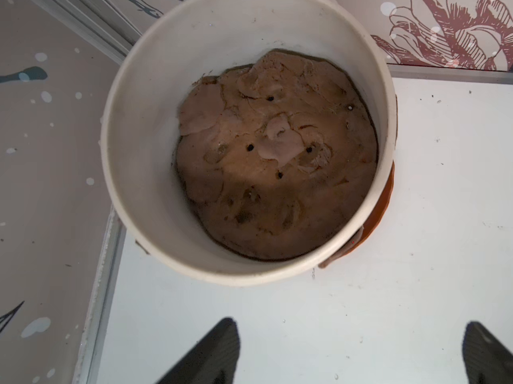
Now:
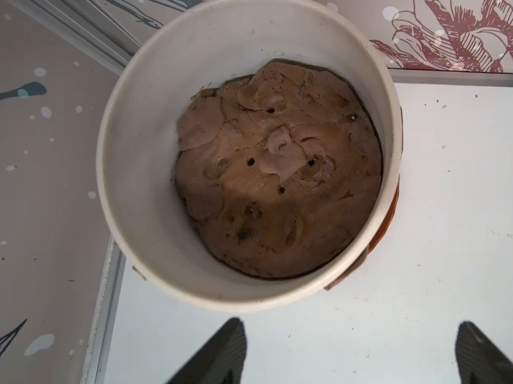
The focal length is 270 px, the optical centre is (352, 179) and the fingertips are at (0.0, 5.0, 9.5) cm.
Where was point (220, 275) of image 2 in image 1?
[219, 255]
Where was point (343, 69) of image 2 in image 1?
[342, 59]
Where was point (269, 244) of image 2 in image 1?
[267, 227]
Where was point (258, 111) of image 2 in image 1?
[258, 99]
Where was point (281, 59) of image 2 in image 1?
[281, 49]
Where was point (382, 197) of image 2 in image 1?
[376, 180]
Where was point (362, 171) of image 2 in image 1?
[358, 158]
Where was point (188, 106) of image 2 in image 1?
[189, 92]
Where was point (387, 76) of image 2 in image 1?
[384, 67]
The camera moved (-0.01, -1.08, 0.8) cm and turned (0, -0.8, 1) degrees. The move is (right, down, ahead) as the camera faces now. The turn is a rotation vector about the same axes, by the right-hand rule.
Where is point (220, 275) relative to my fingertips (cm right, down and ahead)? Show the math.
In image 1: (219, 255)
Lens distortion: small
With the camera's turn undone = (219, 255) rotated by (0, 0.8, -1) degrees = (225, 257)
Shift in y = 257 − 275 = -18 px
Pixels from centre = 257 − 179 = 78 px
Depth = (focal length × move down − pixels from centre × move ahead) ÷ shift = (270 × (-1.08) − 78 × 0.8) ÷ (-18) = (-291.6 − 62.4) ÷ (-18) = -354 ÷ (-18) = 19.7 cm
Right of the camera ≈ -9.6 cm
Down from the camera ≈ 6.6 cm
Offset = (right, down, depth) − fingertips = (-9.6, 6.6, 19.7) − (0.0, 5.0, 9.5) = (-9.6, 1.6, 10.2) cm
If I closed now, would that point be between the fingertips? no
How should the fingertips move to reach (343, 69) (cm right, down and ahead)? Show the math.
In image 1: (342, 59)
Lens distortion: small, but non-square pixels can throw off triangulation
Depth ≈ 23.5 cm
Right of the camera ≈ -0.7 cm
Down from the camera ≈ -9.0 cm
Offset = (right, down, depth) − fingertips = (-0.7, -9.0, 23.5) − (0.0, 5.0, 9.5) = (-0.7, -14.0, 14.0) cm
If I closed now, would that point be between the fingertips? no
